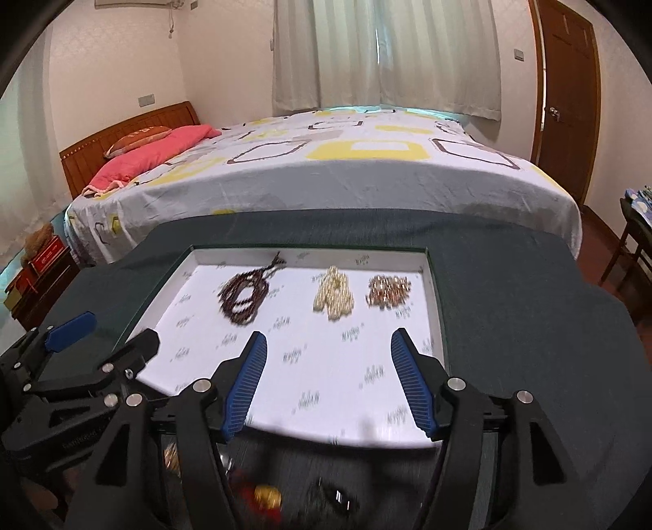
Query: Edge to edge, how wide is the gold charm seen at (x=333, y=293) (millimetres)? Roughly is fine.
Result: Probably around 39 millimetres.
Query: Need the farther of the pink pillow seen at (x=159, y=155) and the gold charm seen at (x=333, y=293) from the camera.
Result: The more distant is the pink pillow.
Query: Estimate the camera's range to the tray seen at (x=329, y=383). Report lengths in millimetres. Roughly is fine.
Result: The depth is 197 millimetres.
